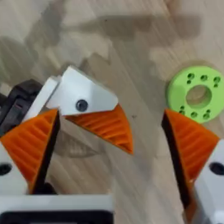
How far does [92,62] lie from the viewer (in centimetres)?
34.6

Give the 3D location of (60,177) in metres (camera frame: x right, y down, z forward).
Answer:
(-0.095, 0.122, 0.420)

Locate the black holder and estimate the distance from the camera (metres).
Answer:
(18, 112), 0.175 metres

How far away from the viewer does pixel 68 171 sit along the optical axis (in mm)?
416

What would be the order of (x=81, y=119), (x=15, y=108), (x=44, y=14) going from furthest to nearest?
(x=44, y=14) > (x=81, y=119) > (x=15, y=108)

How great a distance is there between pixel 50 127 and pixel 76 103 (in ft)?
0.13

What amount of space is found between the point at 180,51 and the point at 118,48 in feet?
0.30

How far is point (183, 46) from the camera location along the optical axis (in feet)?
1.11

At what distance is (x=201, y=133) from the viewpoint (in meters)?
0.15

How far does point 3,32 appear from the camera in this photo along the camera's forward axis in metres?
0.33

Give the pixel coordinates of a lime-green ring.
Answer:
(198, 94)

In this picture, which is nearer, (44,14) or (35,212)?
(35,212)

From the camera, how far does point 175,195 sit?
0.43 meters

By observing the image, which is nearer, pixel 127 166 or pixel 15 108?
pixel 15 108

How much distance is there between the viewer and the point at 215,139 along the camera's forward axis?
14.4cm

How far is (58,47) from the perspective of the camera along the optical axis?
0.34 metres

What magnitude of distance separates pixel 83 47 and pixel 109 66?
0.05 meters

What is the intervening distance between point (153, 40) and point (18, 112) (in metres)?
0.23

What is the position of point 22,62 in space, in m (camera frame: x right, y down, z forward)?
(-0.139, -0.078, 0.348)
